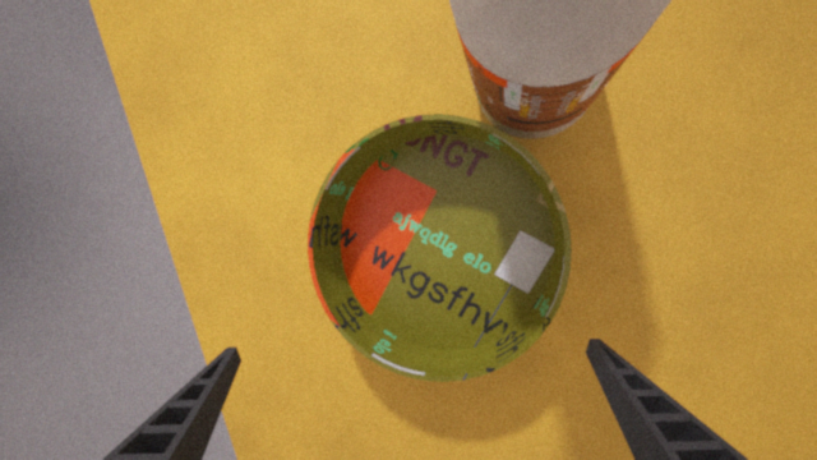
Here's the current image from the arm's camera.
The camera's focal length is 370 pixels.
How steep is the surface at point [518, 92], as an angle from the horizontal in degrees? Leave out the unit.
90
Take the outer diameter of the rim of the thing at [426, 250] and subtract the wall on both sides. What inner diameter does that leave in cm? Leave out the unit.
10.1
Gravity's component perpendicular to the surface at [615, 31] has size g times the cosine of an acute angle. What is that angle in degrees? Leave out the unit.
62
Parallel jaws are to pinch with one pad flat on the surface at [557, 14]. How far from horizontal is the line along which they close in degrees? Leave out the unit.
28
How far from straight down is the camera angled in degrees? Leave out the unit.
16
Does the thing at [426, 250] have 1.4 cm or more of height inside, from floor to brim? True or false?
true
